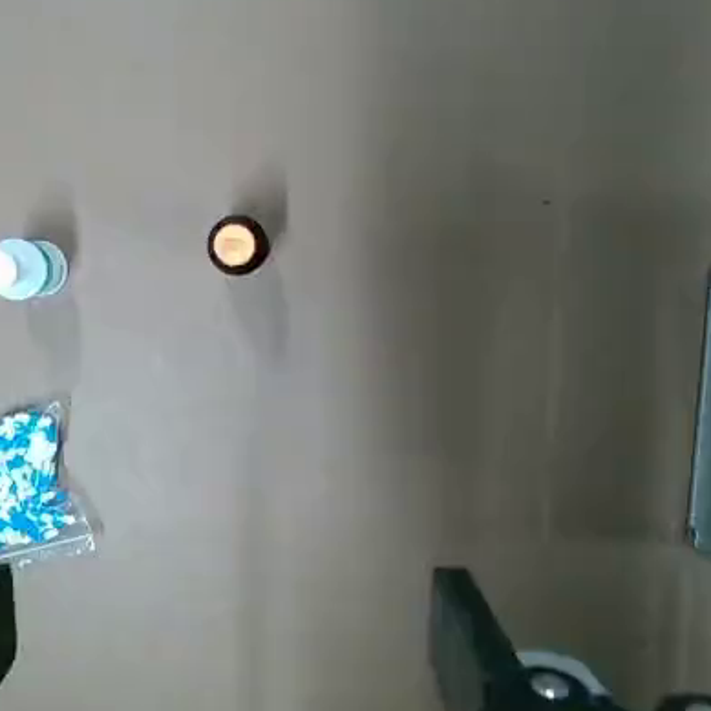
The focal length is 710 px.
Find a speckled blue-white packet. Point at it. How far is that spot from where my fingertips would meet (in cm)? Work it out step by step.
Where the fingertips would meet: pixel (226, 578), depth ~ 15.6 cm
Speckled blue-white packet: pixel (35, 519), depth ~ 62.3 cm
Ahead = object depth - fingertip depth = 62.3 - 15.6 = 46.7 cm
Right of the fingertips ~ -19.3 cm
Down from the fingertips ~ 10.1 cm
Distance = sqrt(ahead**2 + right**2 + down**2) = sqrt(46.7**2 + (-19.3)**2 + 10.1**2) = 51.5 cm
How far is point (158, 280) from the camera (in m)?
0.600
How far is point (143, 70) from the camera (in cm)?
57.9
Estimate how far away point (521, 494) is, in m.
0.613
